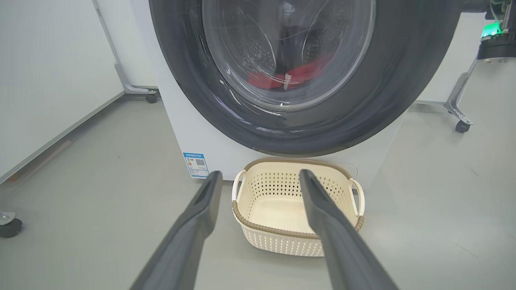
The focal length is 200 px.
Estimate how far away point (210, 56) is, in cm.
39.6
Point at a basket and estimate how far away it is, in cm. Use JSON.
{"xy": [269, 212], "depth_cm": 54.1}
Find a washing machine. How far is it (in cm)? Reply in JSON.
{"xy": [292, 77], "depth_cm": 43.2}
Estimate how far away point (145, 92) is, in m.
0.970
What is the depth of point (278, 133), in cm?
43.5
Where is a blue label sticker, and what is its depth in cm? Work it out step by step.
Position in the image: (196, 161)
Edges: (192, 153), (201, 178)
Size in pixels = sqrt((201 - 192)**2 + (178 - 153)**2) = 27 px
Actual size ~ 8.3 cm
Distance = focal length * actual size / size in pixels = 200 * 8.3 / 27 = 61.5 cm
